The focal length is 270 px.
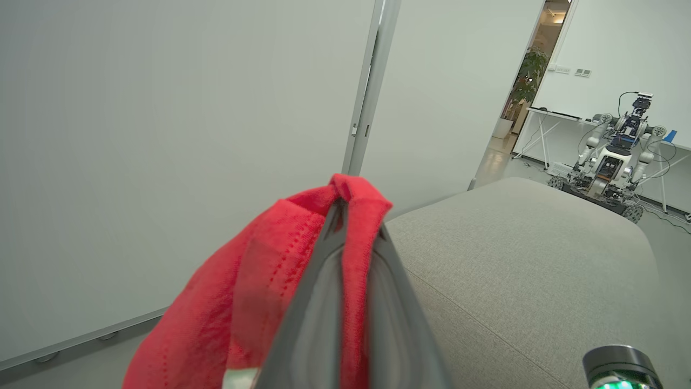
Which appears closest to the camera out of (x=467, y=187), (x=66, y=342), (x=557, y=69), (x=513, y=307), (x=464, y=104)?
(x=513, y=307)

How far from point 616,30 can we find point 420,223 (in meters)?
3.828

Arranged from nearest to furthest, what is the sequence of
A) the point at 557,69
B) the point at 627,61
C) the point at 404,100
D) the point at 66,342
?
the point at 66,342
the point at 404,100
the point at 627,61
the point at 557,69

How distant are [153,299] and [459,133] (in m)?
1.180

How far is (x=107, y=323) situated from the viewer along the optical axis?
0.491m

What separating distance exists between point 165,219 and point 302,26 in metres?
0.456

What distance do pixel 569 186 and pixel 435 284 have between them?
238.4 centimetres

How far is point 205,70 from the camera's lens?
1.424 feet

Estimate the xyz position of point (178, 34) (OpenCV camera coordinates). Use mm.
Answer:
(-254, -231, 389)

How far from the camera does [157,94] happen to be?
0.403 meters

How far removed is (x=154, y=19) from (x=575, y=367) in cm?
74.3

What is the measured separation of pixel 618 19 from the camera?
2.597 metres

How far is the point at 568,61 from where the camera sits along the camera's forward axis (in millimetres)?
3024

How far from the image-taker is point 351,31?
0.590 m

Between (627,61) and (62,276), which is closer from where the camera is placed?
(62,276)

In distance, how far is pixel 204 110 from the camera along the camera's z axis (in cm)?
45.9

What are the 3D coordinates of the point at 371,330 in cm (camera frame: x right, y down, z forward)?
(0.6, 3.3, 6.0)

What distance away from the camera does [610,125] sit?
6.084ft

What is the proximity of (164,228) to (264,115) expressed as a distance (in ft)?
0.957

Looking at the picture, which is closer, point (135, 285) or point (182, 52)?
point (182, 52)

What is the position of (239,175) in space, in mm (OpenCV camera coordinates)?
(-225, -22, 556)

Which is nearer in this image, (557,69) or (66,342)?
(66,342)

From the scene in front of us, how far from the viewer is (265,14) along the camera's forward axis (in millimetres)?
458
